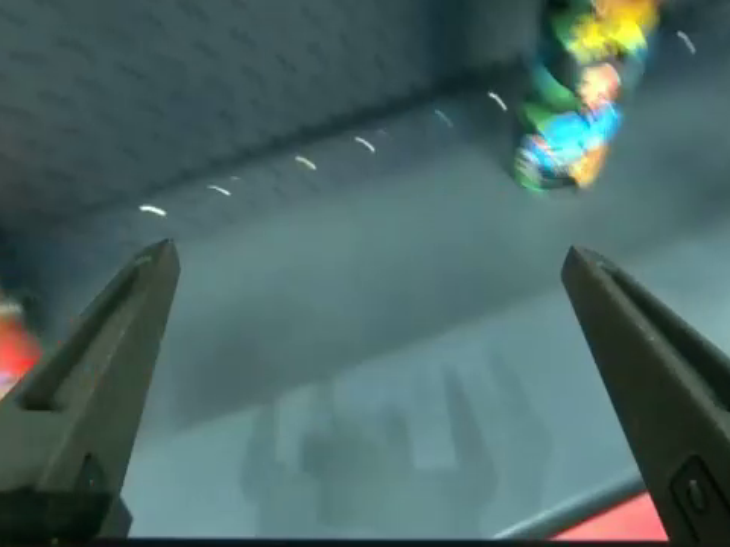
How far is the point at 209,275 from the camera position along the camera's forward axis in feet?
1.22

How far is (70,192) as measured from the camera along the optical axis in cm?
34.8

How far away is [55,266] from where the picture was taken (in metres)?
0.36

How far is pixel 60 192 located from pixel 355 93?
23.1 centimetres

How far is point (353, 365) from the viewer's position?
0.32m

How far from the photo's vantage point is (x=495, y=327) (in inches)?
13.10

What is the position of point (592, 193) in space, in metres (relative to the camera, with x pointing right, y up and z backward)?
(0.181, 0.064, -0.408)

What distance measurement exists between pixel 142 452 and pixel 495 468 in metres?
0.21

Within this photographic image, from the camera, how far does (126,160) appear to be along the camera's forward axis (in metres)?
0.35

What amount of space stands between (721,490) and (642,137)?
17.42 inches

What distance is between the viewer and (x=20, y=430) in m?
0.07

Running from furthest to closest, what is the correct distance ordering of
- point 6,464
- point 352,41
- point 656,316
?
point 352,41, point 656,316, point 6,464

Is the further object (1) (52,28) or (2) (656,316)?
(1) (52,28)

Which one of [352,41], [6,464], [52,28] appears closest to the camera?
[6,464]

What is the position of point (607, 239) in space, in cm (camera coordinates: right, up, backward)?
(17.8, 2.5, -37.6)

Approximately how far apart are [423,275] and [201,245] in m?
0.18

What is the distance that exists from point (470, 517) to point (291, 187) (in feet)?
0.90

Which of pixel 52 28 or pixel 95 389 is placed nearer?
pixel 95 389

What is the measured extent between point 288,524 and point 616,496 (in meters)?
0.17

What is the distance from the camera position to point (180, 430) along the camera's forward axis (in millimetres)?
297

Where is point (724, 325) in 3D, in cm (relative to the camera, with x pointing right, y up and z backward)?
(22.7, -3.3, -32.4)

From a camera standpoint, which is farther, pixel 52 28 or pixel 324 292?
pixel 324 292

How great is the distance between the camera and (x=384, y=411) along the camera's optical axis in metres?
0.30
